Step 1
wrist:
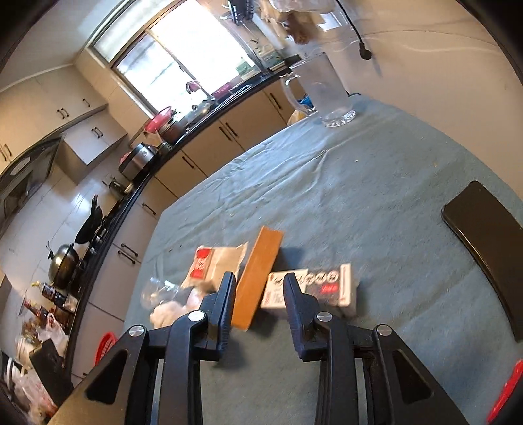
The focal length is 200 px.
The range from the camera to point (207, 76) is 1435 millimetres.
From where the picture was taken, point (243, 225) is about 312 millimetres away.
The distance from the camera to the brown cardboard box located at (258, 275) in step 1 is 181 millimetres.
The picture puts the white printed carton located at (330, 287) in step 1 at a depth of 140 millimetres.
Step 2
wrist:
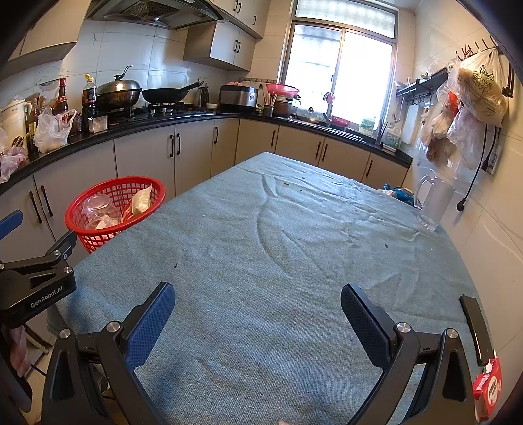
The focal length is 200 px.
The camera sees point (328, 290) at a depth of 219 millimetres.
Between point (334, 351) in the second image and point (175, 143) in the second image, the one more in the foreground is point (334, 351) in the second image.
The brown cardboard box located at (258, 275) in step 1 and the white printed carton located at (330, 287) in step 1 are 68 millimetres apart.
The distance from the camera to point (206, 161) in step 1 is 1432 millimetres.
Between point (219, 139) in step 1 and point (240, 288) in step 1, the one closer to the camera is point (240, 288) in step 1.
